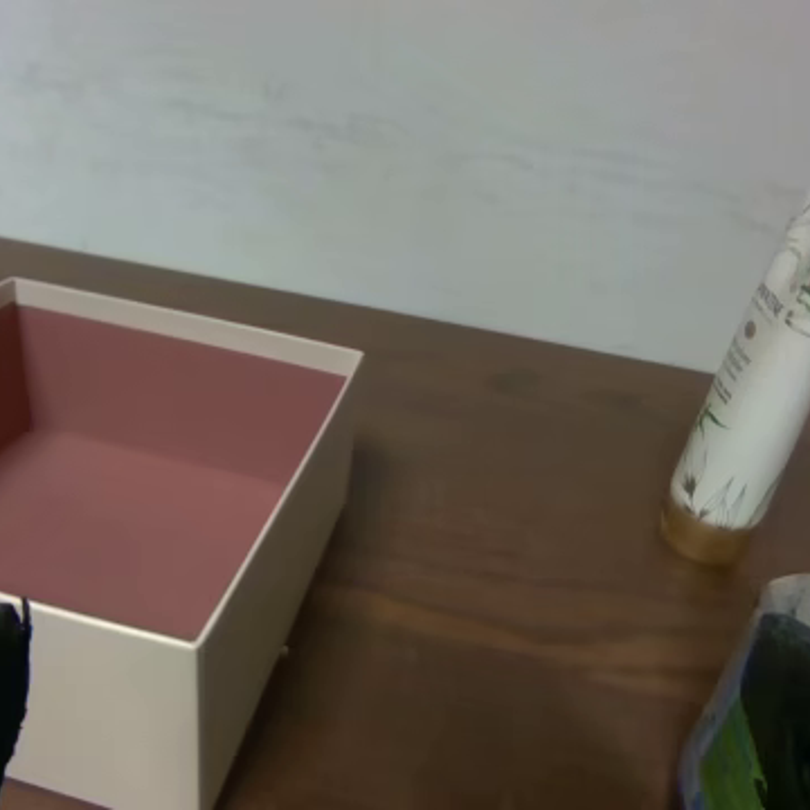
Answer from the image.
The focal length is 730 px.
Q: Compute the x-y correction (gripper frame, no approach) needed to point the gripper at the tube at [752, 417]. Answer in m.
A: right: 0.169 m and down: 0.075 m
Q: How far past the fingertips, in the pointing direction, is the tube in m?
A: 0.232 m
